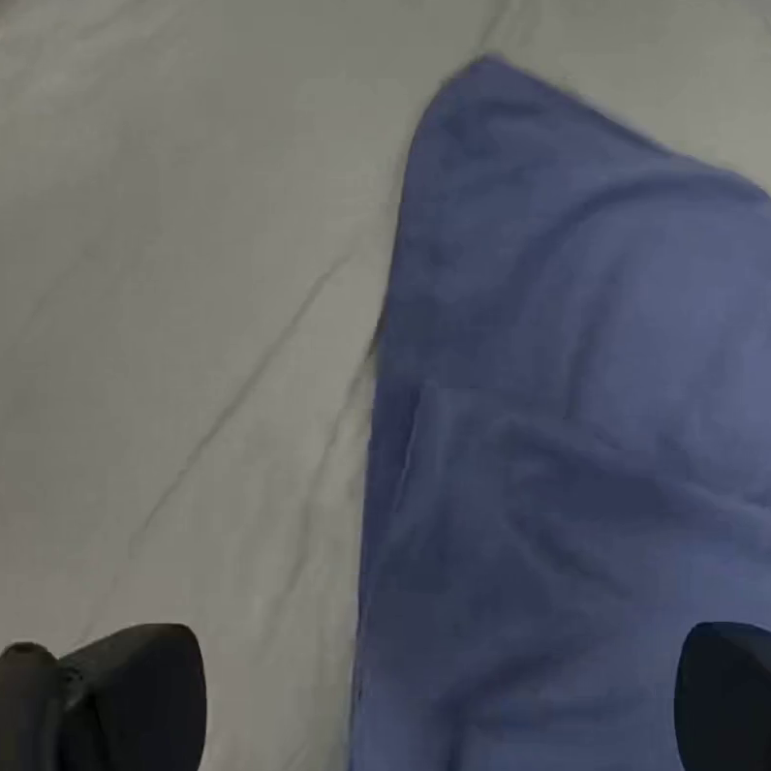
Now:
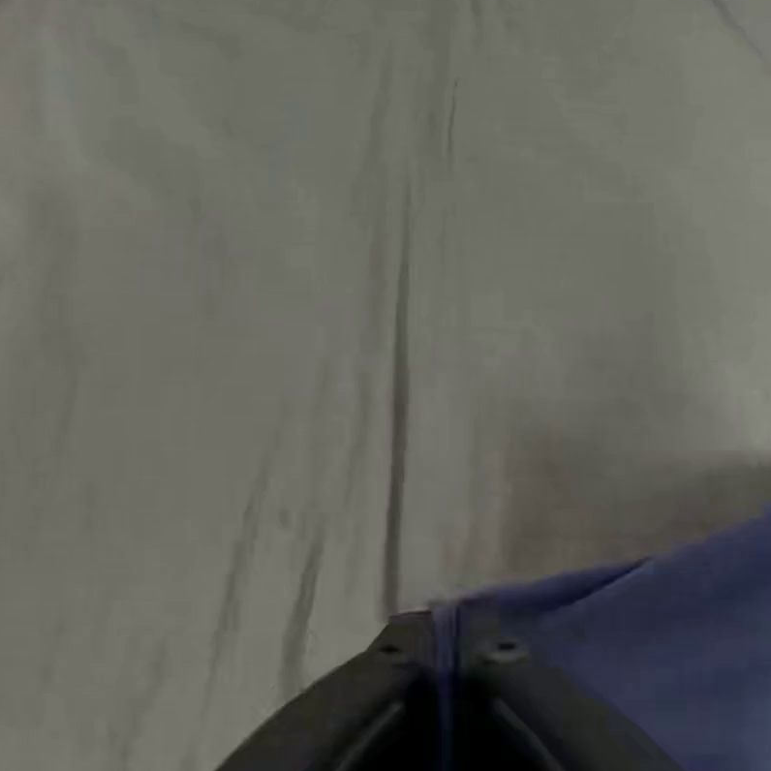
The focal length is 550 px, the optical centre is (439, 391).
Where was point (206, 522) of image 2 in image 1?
[395, 60]
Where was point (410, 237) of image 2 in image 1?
[521, 20]
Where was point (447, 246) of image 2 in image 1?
[540, 30]
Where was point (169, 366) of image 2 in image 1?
[387, 14]
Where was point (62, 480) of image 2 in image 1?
[317, 29]
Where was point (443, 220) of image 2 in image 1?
[540, 22]
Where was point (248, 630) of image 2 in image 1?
[404, 94]
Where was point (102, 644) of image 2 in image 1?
[319, 79]
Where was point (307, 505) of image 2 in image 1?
[448, 71]
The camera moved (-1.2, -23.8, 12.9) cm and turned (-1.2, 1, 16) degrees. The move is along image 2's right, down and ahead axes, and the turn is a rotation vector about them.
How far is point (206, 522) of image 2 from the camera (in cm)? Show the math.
In image 1: (395, 60)
Lens distortion: too large to triangulate
Estimated depth ≈ 16.7 cm
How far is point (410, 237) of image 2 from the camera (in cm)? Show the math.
In image 1: (521, 20)
Lens distortion: too large to triangulate
Estimated depth ≈ 23.2 cm
